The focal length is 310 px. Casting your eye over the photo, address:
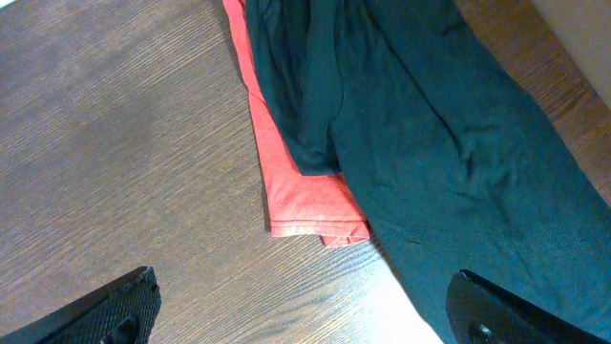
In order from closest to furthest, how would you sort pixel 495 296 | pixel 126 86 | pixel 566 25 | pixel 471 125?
pixel 495 296 < pixel 471 125 < pixel 126 86 < pixel 566 25

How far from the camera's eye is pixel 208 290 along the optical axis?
11.71 inches

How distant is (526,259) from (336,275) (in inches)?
7.22

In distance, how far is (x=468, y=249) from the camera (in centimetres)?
29.6

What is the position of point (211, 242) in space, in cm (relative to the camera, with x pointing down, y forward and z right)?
(7.0, 30.2, -8.9)

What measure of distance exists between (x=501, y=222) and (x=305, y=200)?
0.190 m

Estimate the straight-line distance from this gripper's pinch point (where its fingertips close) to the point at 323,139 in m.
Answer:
0.200

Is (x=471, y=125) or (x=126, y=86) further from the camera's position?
(x=126, y=86)

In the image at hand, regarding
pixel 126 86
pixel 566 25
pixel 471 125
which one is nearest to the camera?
pixel 471 125

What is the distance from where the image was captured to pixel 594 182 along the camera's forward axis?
0.329 meters

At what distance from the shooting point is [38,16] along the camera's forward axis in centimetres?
31.5

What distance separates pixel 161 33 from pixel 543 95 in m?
0.414

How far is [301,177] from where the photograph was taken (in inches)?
11.91

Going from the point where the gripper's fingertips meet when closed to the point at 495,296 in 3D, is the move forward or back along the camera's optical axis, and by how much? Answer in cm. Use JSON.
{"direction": "back", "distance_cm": 2.1}

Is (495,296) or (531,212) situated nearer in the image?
(495,296)

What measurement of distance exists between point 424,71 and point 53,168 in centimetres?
37.1

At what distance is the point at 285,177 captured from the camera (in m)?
0.303

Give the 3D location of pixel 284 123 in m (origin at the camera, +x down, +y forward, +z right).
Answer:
(-0.046, 0.303, -0.017)

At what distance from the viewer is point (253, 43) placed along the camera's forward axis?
0.996 feet

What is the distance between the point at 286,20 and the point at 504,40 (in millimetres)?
242

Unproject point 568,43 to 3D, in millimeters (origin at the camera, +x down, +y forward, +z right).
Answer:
(-141, 340, 295)

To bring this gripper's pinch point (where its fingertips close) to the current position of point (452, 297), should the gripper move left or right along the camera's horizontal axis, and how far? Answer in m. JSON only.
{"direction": "right", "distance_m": 0.045}

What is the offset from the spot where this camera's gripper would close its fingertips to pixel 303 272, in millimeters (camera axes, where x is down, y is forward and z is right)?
(65, 209, 1)

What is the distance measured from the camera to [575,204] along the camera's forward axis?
11.82 inches

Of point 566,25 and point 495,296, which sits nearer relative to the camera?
point 495,296

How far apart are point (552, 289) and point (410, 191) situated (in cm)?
16.9

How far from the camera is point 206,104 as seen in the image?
31.5cm
